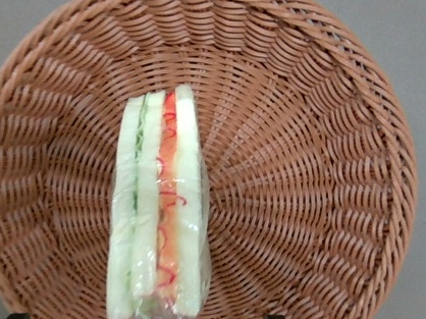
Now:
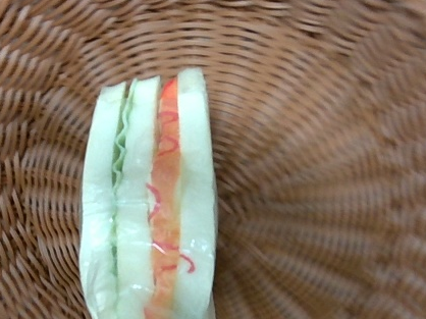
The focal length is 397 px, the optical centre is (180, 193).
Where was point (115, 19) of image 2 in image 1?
[138, 48]
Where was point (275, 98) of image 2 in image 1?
[252, 120]
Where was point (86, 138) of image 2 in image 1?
[105, 134]
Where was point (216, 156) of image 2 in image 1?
[206, 157]
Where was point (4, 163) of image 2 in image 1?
[36, 149]
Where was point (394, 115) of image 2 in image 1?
[333, 141]
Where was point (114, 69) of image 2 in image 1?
[134, 86]
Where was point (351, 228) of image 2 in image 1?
[298, 221]
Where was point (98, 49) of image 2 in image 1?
[122, 68]
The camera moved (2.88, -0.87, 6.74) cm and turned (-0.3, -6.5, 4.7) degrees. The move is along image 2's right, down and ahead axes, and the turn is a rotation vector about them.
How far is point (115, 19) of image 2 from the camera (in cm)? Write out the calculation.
Same point in image 1: (138, 48)
Lens distortion: small
Corrected for the turn = (138, 48) rotated by (0.3, 6.5, -4.7) degrees = (171, 49)
Parallax in x = 171 − 115 = 56 px
Pixels from centre = 171 − 180 = -9 px
Depth = (focal length × move right − pixels from centre × move ahead) ÷ parallax = (397 × 2.88 − (-9) × 6.74) ÷ 56 = (1143.36 − (-60.66)) ÷ 56 = 1204.02 ÷ 56 = 21.5 cm
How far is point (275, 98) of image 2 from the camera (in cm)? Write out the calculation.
Same point in image 1: (252, 120)
Lens distortion: small
Corrected for the turn = (252, 120) rotated by (0.3, 6.5, -4.7) degrees = (293, 108)
Parallax in x = 293 − 275 = 18 px
Pixels from centre = 293 − 180 = 113 px
Depth = (focal length × move right − pixels from centre × move ahead) ÷ parallax = (397 × 2.88 − 113 × 6.74) ÷ 18 = (1143.36 − 761.62) ÷ 18 = 381.74 ÷ 18 = 21.2 cm
